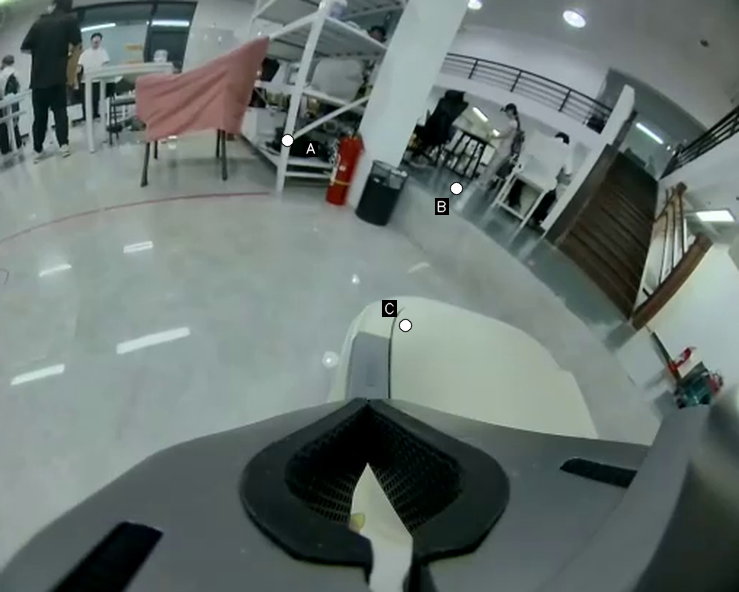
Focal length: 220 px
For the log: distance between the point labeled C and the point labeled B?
Around 196.6cm.
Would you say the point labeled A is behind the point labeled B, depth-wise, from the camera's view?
No
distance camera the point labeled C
I'd estimate 17.8cm.
